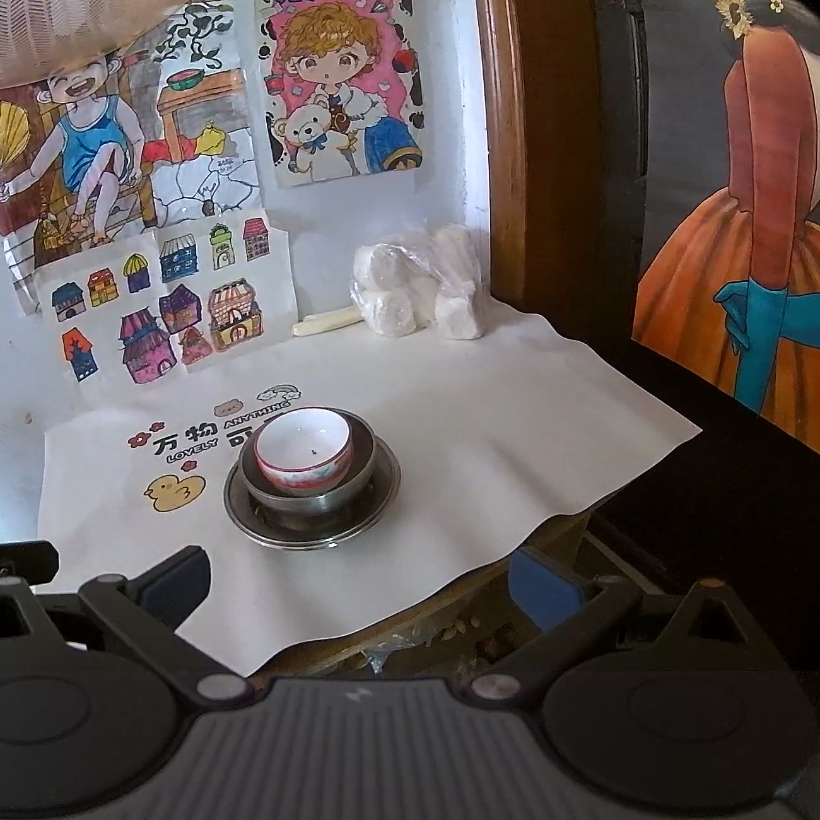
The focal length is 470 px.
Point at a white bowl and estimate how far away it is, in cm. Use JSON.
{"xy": [303, 451], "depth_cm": 42.9}
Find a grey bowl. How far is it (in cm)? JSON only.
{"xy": [362, 462], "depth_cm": 41.3}
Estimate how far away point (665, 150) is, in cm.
55.6
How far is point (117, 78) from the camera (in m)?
0.416
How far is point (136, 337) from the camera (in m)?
0.637
